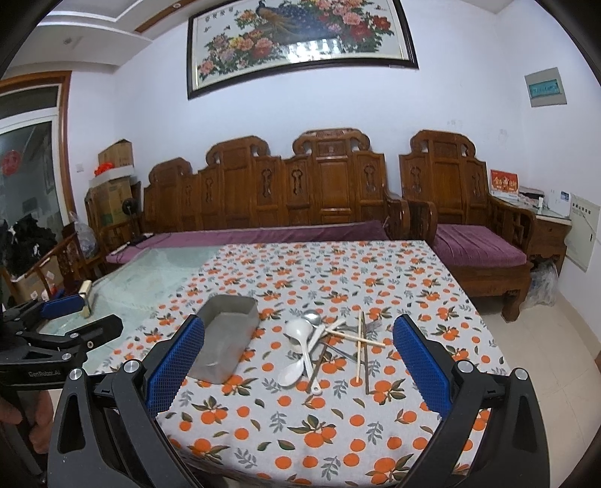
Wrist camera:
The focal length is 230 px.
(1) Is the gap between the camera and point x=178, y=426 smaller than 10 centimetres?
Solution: No
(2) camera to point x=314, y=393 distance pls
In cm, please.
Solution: 31.4 centimetres
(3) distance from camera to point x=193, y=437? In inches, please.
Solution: 9.3 inches
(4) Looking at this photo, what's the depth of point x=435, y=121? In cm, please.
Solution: 121.1 centimetres
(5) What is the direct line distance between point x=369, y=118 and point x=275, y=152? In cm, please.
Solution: 70.6 centimetres
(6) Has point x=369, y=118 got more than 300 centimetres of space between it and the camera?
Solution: No
